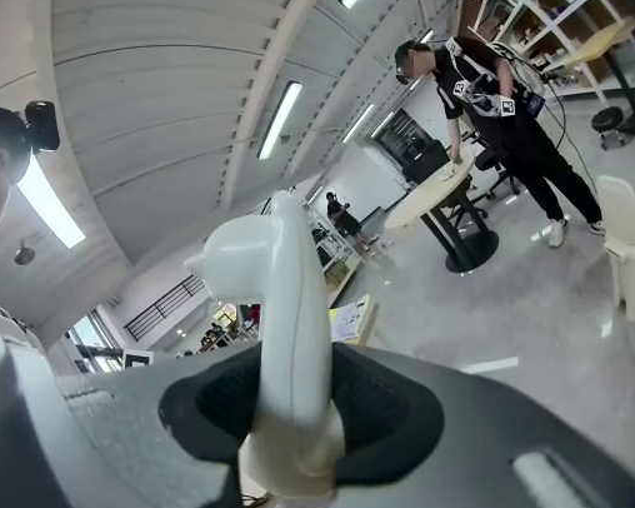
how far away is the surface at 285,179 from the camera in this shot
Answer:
roughly 14.6 feet
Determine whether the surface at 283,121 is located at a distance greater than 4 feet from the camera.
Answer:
yes
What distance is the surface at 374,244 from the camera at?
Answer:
roughly 14.9 feet
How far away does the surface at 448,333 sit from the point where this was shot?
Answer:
roughly 3.7 feet
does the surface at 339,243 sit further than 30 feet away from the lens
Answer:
no
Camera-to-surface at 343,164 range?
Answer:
roughly 17.0 feet
